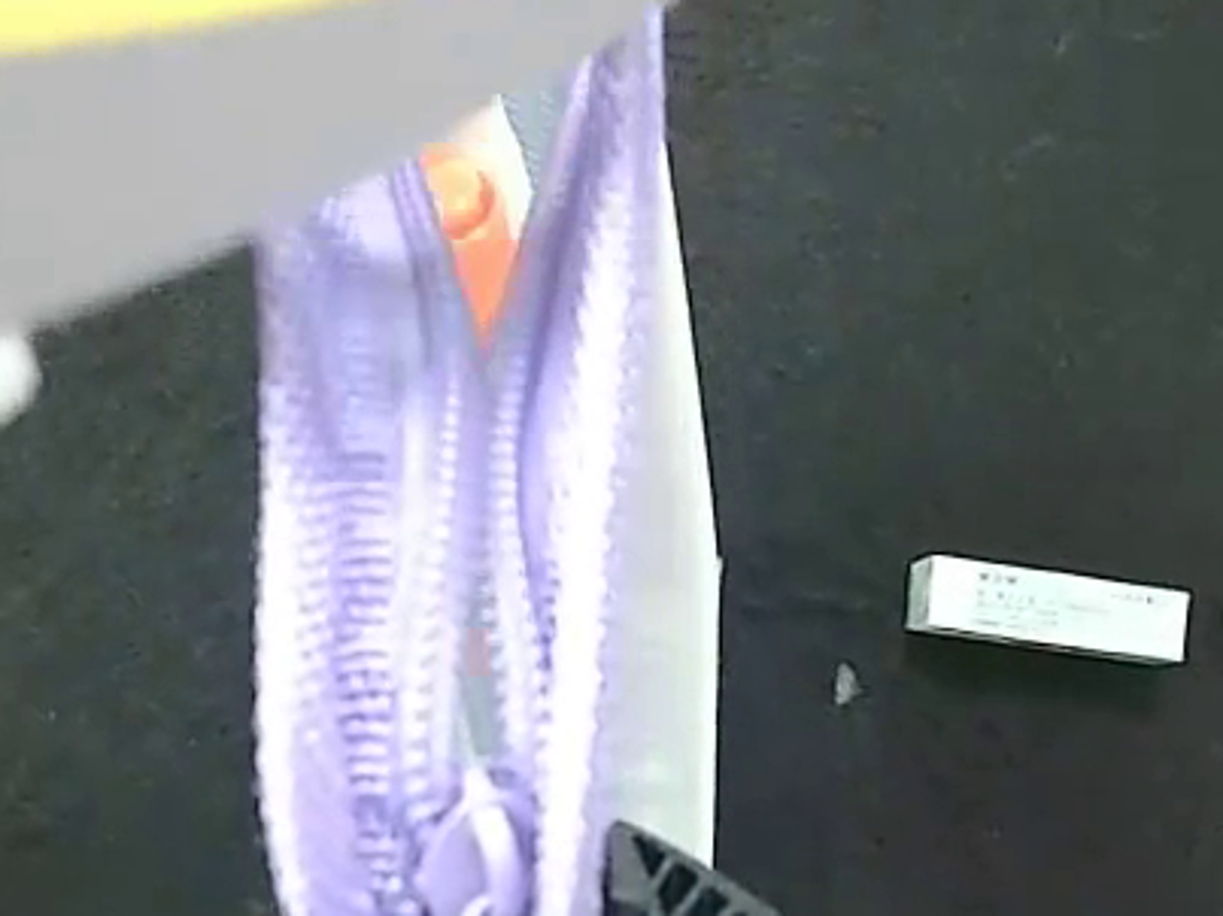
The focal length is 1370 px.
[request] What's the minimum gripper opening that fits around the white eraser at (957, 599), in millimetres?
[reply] roughly 16 millimetres
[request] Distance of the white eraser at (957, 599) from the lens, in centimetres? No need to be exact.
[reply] roughly 29 centimetres
